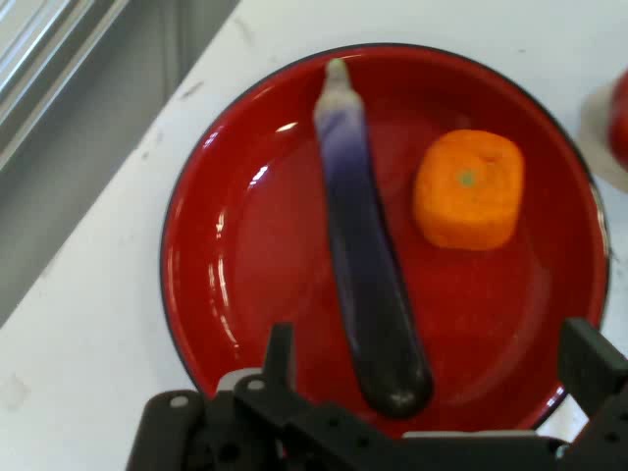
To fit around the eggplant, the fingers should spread 32 mm.
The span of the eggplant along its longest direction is 177 mm.
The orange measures 56 mm across.
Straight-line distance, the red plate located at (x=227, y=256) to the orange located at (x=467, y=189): 154 mm.
